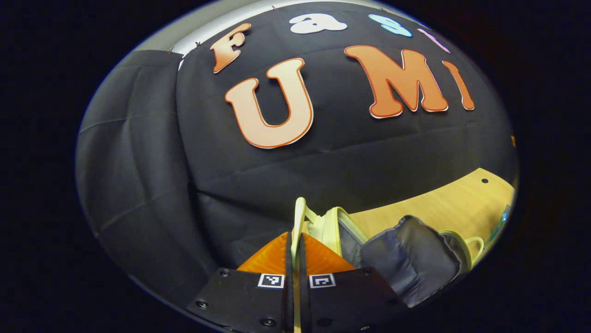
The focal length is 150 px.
more remote of pixel column 181, row 167 and pixel column 224, row 213: pixel column 224, row 213
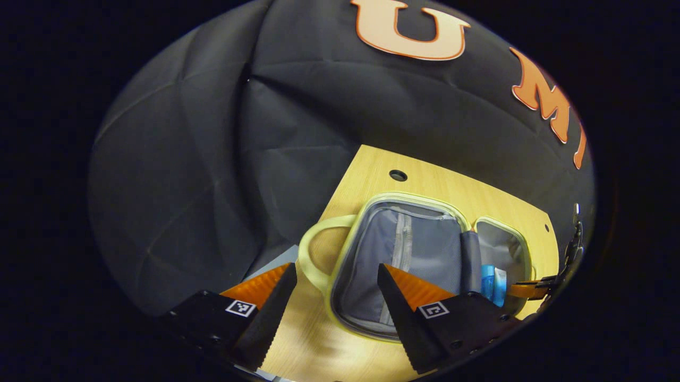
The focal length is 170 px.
more remote of pixel column 307, row 307 and pixel column 239, row 88: pixel column 239, row 88
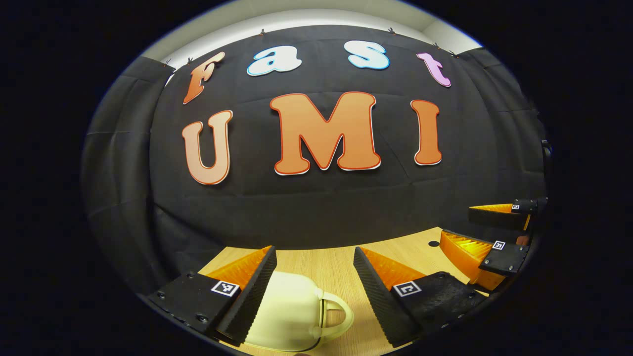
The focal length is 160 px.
more remote of pixel column 327, row 97 and pixel column 383, row 194: pixel column 383, row 194
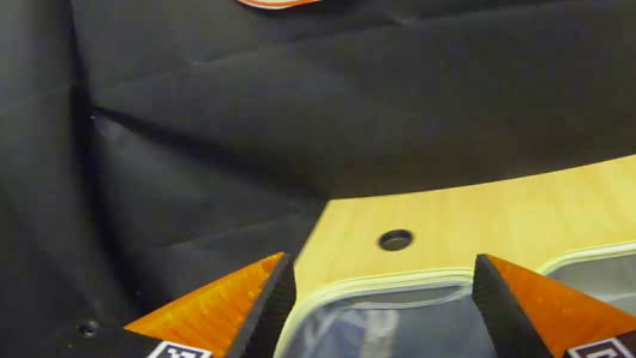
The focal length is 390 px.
more remote of pixel column 574, row 84 and pixel column 293, row 111: pixel column 293, row 111
